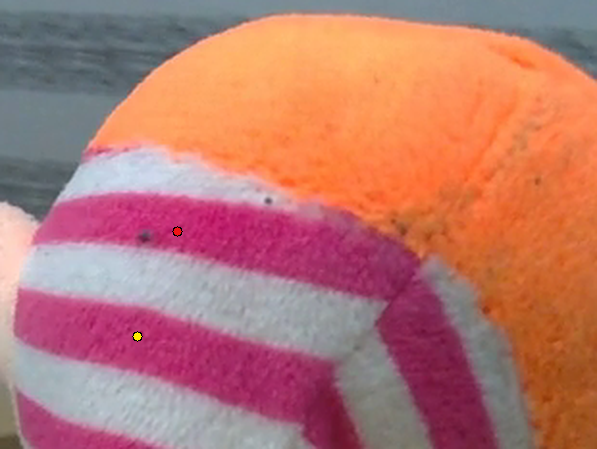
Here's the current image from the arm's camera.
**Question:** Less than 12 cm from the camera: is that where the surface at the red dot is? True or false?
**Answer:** True.

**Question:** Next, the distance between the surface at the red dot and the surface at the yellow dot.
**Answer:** 1.1 cm.

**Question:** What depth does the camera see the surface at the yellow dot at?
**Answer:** 6.9 cm.

